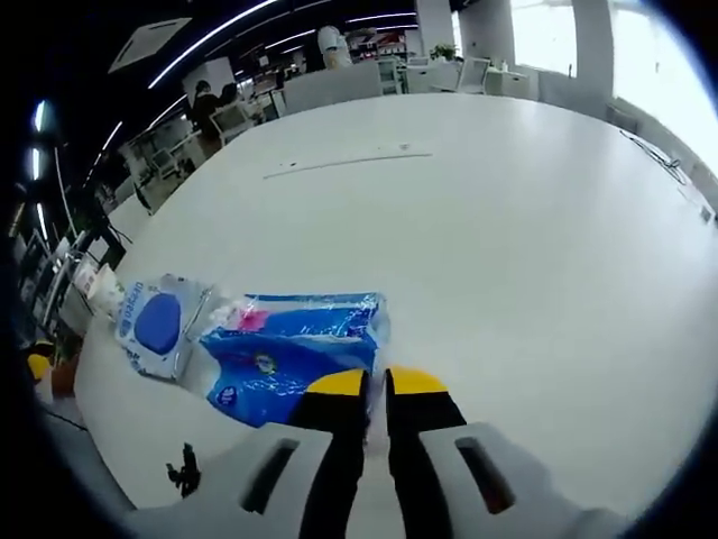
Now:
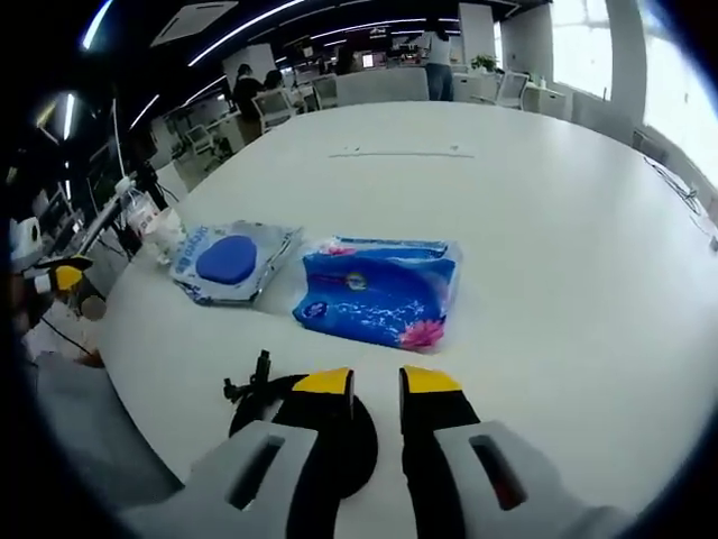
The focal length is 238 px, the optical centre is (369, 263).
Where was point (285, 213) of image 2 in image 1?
[210, 260]
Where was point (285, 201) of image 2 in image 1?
[212, 243]
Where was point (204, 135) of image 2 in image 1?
[168, 158]
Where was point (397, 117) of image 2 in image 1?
[344, 119]
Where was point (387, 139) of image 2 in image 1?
[328, 148]
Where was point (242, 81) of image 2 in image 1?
[201, 98]
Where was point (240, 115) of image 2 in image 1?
[201, 133]
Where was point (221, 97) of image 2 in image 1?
[184, 116]
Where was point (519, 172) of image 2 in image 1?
[486, 168]
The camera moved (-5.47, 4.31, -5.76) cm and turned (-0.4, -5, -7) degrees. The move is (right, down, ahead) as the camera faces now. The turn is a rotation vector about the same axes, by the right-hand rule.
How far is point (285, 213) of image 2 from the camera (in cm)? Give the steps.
In image 1: (210, 260)
Lens distortion: too large to triangulate
Depth ≈ 32.6 cm
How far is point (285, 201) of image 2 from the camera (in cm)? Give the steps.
In image 1: (212, 243)
Lens distortion: too large to triangulate
Depth ≈ 35.3 cm
